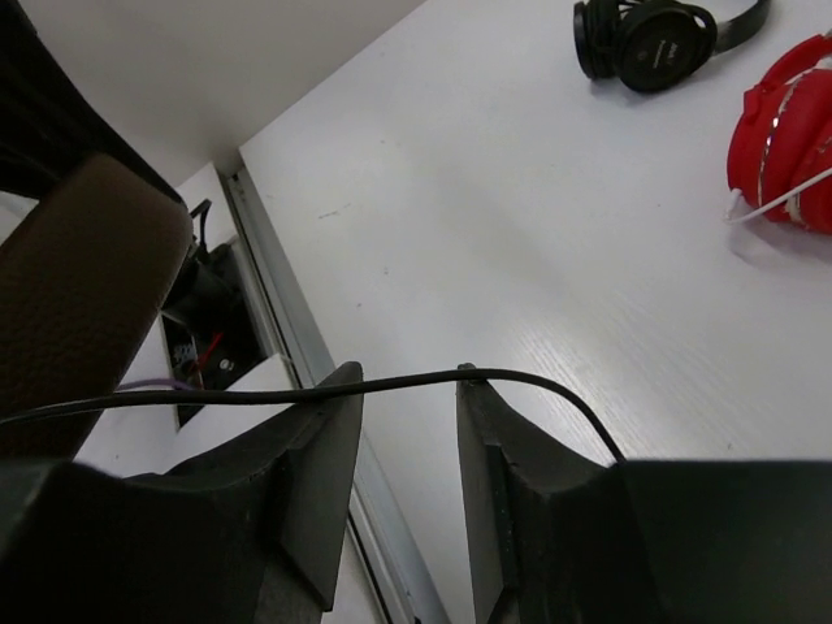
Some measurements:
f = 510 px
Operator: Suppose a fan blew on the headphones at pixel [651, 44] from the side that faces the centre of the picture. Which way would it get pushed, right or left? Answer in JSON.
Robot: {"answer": "right"}
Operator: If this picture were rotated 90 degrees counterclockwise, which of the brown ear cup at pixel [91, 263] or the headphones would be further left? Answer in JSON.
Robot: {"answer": "the headphones"}
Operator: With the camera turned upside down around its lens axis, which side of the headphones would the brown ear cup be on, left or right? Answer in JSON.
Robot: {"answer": "right"}
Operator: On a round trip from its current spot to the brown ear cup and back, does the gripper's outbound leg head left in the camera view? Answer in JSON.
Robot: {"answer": "yes"}
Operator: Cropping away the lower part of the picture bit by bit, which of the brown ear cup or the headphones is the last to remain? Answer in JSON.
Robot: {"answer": "the headphones"}
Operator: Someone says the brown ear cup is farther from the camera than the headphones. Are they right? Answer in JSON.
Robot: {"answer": "no"}
